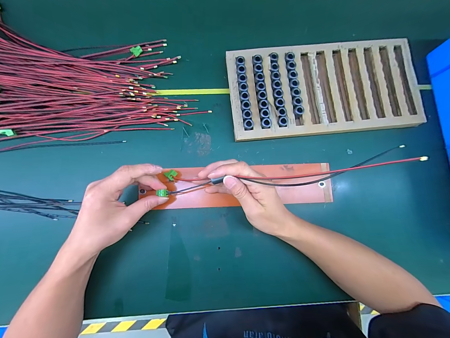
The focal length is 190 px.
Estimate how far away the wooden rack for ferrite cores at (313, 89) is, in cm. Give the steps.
Edges: (229, 95), (417, 79)
True size ≈ 36.3 cm
Apparent size = √((417 − 229)² + (95 − 79)²) = 189 px
Distance = focal length × true size ÷ apparent size = 190 × 36.3 ÷ 189 = 36.5 cm
